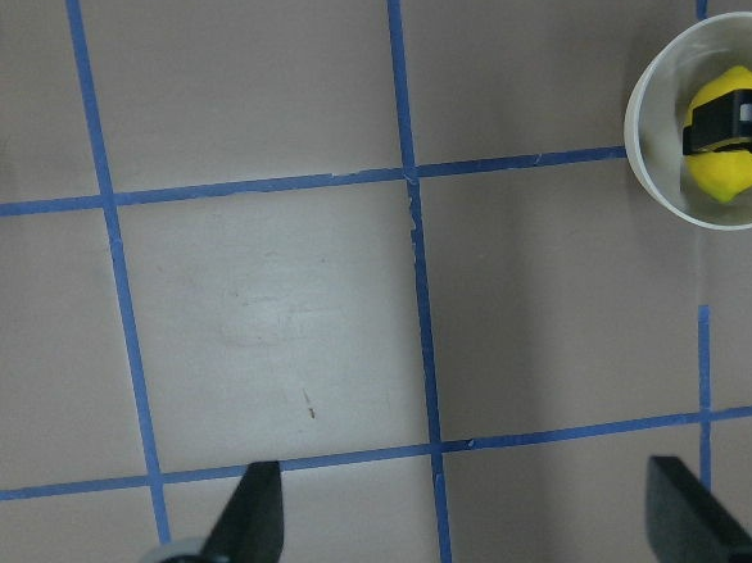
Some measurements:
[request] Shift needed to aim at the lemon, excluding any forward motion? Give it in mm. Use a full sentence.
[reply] In the plane perpendicular to the gripper's axis, the tool must move to align with the lemon by 218 mm to the right and 88 mm up.
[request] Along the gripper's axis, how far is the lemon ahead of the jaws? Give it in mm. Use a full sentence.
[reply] The gripper's remaining advance to be level with the lemon is 298 mm.
